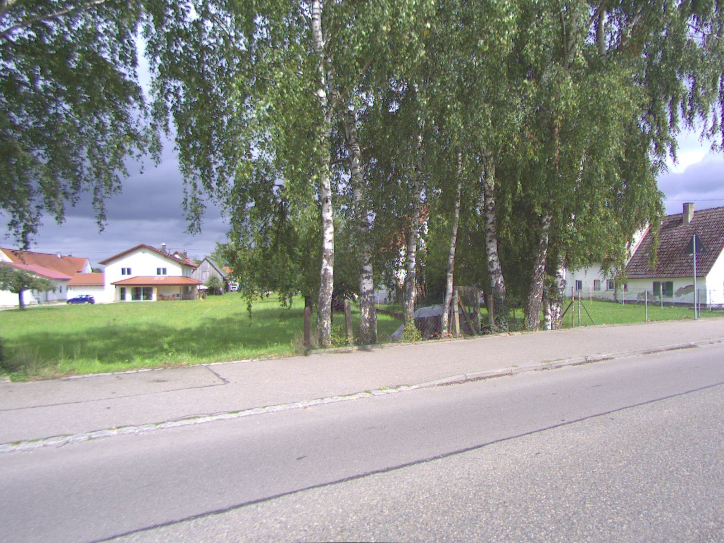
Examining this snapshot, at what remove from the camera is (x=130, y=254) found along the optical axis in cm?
6943

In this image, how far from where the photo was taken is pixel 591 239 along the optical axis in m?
11.5

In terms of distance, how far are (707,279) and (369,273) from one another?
110 ft

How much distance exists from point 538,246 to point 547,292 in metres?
1.58

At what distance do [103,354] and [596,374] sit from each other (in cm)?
1232

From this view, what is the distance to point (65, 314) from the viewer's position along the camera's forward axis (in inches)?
1260

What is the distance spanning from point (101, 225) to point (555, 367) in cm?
923

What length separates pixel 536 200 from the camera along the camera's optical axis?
11.4 m

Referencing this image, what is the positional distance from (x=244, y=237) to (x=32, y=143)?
256 inches

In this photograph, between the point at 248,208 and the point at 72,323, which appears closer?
the point at 248,208

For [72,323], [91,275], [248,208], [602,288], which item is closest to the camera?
[248,208]

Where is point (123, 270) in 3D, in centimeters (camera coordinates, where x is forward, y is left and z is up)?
(6920, 3730, 8)

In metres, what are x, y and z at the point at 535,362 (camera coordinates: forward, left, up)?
(7.60, -2.94, -1.48)

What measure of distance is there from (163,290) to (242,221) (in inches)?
2489

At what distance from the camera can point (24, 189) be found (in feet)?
23.2

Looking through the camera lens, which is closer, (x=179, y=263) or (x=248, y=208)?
(x=248, y=208)

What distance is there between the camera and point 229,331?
1978cm

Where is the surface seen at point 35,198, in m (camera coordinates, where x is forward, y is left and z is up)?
(7.57, 5.59, 1.20)

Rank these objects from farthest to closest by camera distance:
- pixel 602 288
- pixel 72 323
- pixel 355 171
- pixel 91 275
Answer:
pixel 91 275
pixel 602 288
pixel 72 323
pixel 355 171

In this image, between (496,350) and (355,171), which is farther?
(355,171)

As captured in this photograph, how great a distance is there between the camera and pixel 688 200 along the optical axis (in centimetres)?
3695

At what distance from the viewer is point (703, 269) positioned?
32.4 meters

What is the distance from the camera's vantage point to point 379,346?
8.86m
